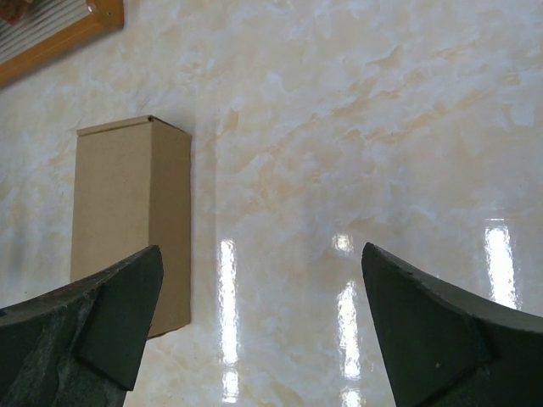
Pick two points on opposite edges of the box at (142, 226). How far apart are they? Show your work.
True size ≈ 10.5 cm
Opposite edges: (73, 226), (190, 226)
Apparent size = 190 − 73 = 117 px
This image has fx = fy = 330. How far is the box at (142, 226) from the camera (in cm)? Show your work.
Distance from the camera = focal length × true size / apparent size = 330 × 10.5 / 117 = 29.6 cm
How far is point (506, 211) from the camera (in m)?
0.216
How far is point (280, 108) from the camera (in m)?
0.288
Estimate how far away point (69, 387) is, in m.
0.078
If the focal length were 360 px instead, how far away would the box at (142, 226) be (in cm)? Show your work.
Distance from the camera = focal length × true size / apparent size = 360 × 10.5 / 117 = 32.3 cm
